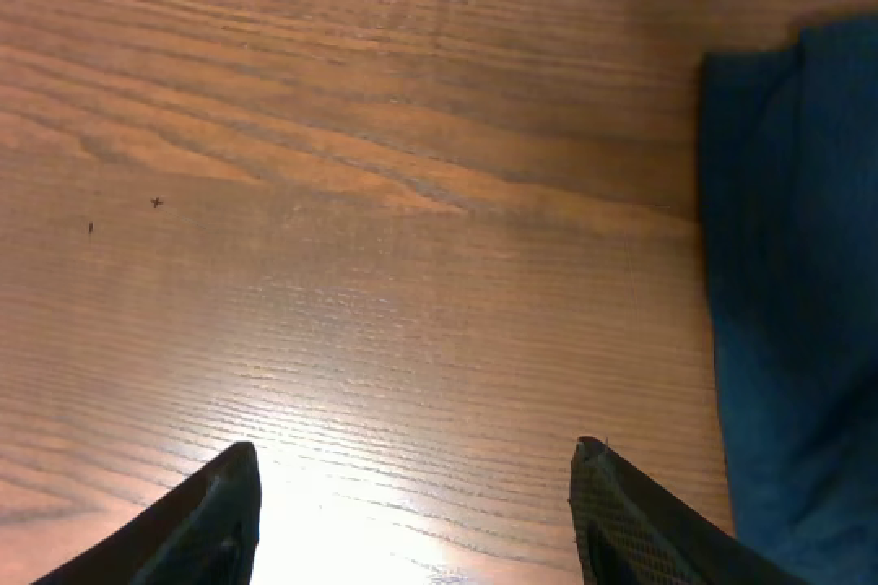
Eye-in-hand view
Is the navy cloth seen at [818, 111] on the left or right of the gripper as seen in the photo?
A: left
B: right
B: right
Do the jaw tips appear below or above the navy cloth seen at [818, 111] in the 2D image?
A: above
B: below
B: below
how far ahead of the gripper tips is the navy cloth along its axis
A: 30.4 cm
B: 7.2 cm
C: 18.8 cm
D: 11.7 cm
C: 18.8 cm
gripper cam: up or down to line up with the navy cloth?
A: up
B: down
A: up
